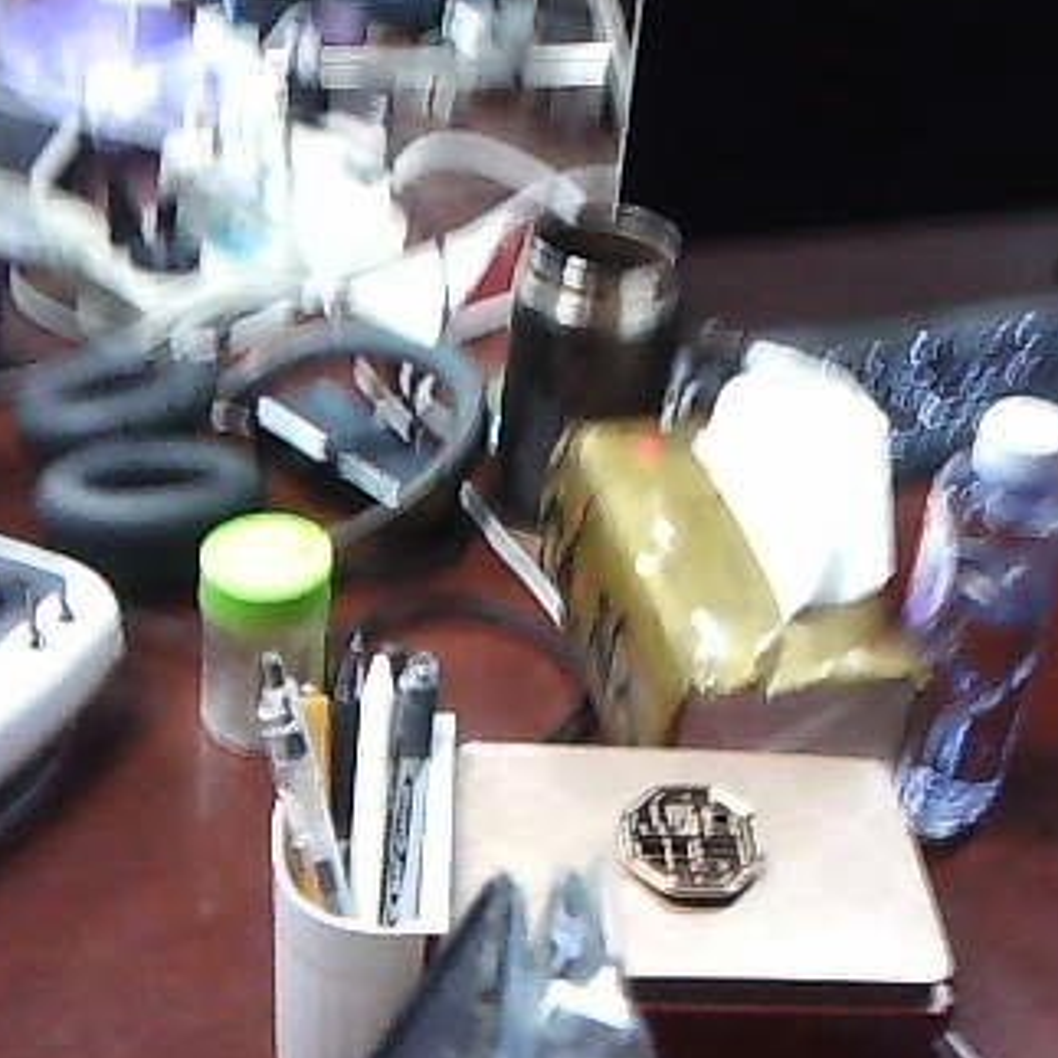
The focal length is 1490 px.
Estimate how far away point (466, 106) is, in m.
1.266
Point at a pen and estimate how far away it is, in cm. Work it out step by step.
Pixel: (424, 679)
Endpoints: (394, 923), (421, 652)
Span in the image = sqrt((421 - 394)^2 + (923 - 652)^2) = 272 px
Actual span ≈ 8.6 cm
Distance from the camera = focal length * actual span / span in the image = 1490 * 8.6 / 272 = 47.1 cm
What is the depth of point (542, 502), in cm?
73.3
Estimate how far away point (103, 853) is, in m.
0.554
